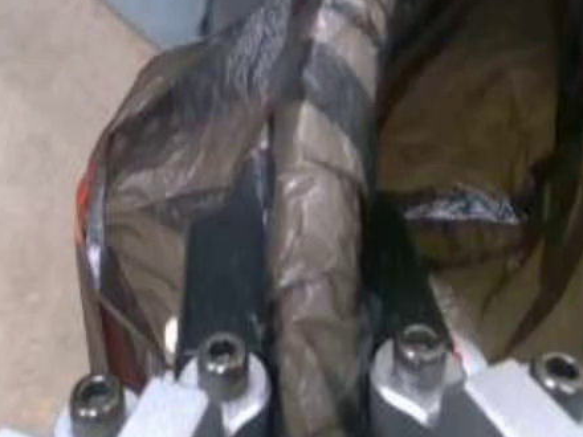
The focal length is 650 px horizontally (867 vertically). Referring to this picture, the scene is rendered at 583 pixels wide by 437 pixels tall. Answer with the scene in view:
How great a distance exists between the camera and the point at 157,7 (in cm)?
60.2

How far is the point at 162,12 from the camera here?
0.601 metres

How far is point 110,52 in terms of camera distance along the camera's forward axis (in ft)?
2.086

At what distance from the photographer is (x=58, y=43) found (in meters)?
0.628

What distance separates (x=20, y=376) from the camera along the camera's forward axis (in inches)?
19.44

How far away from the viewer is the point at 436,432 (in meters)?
0.097

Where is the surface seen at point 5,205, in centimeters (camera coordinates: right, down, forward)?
(-24.6, -0.8, 54.8)

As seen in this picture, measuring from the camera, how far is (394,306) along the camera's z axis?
0.365 ft

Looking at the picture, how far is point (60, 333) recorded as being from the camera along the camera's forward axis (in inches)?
20.30

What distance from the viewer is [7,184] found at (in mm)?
555

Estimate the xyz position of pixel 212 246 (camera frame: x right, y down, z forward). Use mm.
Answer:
(-15, 4, 122)

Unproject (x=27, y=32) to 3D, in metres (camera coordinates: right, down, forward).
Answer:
(-0.261, -0.138, 0.624)
